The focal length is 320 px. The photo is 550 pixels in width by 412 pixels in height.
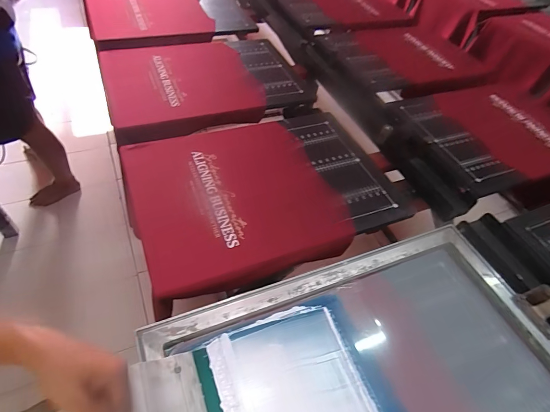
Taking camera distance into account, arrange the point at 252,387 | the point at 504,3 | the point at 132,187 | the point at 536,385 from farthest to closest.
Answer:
the point at 504,3
the point at 132,187
the point at 536,385
the point at 252,387

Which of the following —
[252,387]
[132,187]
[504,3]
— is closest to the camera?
[252,387]

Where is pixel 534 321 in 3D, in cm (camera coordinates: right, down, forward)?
(45.7, 20.4, 60.0)

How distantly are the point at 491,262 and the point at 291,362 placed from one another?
44.3 cm

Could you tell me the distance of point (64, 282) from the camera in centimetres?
131.7

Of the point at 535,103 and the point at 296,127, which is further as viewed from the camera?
the point at 535,103

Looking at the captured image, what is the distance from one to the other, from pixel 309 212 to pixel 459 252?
30.9 centimetres

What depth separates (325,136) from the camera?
34.70 inches

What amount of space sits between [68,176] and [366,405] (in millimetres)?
1543

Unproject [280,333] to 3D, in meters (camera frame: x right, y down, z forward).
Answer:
(0.007, 0.216, 0.546)

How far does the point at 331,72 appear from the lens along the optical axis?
3.576 feet

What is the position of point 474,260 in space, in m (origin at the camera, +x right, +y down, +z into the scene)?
(0.392, 0.108, 0.663)

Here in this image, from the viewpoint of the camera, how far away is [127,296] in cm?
133.3

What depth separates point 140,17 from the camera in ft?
3.66

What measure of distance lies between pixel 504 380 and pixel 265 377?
0.40m

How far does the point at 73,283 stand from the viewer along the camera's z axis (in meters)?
1.32

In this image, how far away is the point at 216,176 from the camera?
0.74 meters

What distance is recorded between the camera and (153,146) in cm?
74.5

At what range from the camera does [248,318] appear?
547 mm

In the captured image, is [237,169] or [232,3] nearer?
[237,169]

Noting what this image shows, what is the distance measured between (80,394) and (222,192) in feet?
1.51

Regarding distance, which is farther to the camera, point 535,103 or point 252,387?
point 535,103

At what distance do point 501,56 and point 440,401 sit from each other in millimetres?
1463
